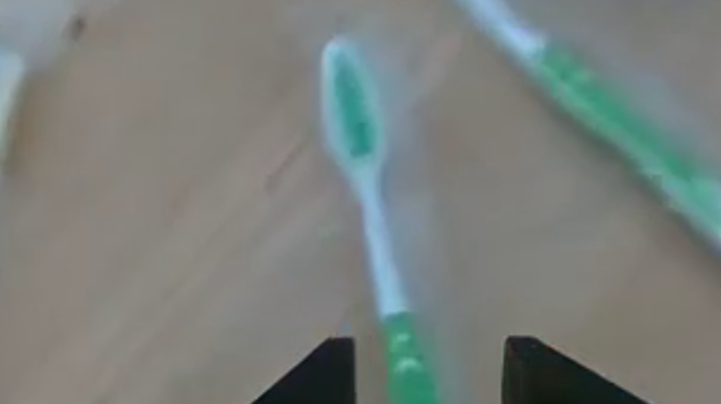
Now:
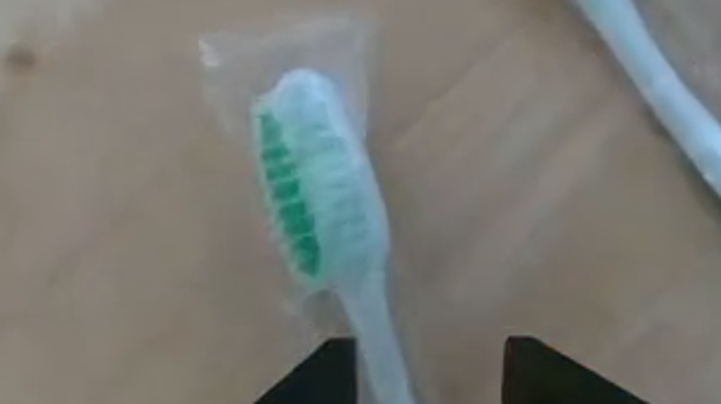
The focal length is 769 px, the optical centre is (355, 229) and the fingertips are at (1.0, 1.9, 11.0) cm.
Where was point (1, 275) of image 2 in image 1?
[79, 164]
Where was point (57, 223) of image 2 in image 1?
[112, 128]
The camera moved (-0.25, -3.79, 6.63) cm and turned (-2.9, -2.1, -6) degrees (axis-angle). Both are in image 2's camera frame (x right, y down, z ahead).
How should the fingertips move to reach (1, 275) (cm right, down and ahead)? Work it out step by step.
Same point in image 1: (79, 164)
Lens distortion: small
Without the rotation = (79, 164) rotated by (2.9, 2.1, 6) degrees = (119, 99)
Disparity in y = 99 - 275 = -176 px
Pixels from centre = 99 - 229 = -130 px
Depth = (focal length * move down - pixels from centre * move ahead) / disparity = (769 * (-3.79) - (-130) * 6.63) / (-176) = (-2914.51 - (-861.9)) / (-176) = -2052.61 / (-176) = 11.7 cm
Right of the camera = (x - centre x) * depth / focal length = (1 - 355) * 11.7 / 769 = -5.4 cm
Down from the camera = (y - centre y) * depth / focal length = (275 - 229) * 11.7 / 769 = 0.7 cm
Offset = (right, down, depth) - fingertips = (-5.4, 0.7, 11.7) - (1.0, 1.9, 11.0) = (-6.4, -1.2, 0.7) cm
Would the fingertips close on that exact spot? no
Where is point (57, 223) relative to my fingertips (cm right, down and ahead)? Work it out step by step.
Same point in image 1: (112, 128)
Lens distortion: small
Without the rotation = (112, 128) rotated by (2.9, 2.1, 6) degrees = (154, 66)
Disparity in y = 66 - 223 = -157 px
Pixels from centre = 66 - 229 = -163 px
Depth = (focal length * move down - pixels from centre * move ahead) / disparity = (769 * (-3.79) - (-163) * 6.63) / (-157) = (-2914.51 - (-1080.69)) / (-157) = -1833.82 / (-157) = 11.7 cm
Right of the camera = (x - centre x) * depth / focal length = (57 - 355) * 11.7 / 769 = -4.5 cm
Down from the camera = (y - centre y) * depth / focal length = (223 - 229) * 11.7 / 769 = -0.1 cm
Offset = (right, down, depth) - fingertips = (-4.5, -0.1, 11.7) - (1.0, 1.9, 11.0) = (-5.5, -2.0, 0.7) cm
Would the fingertips close on that exact spot? no
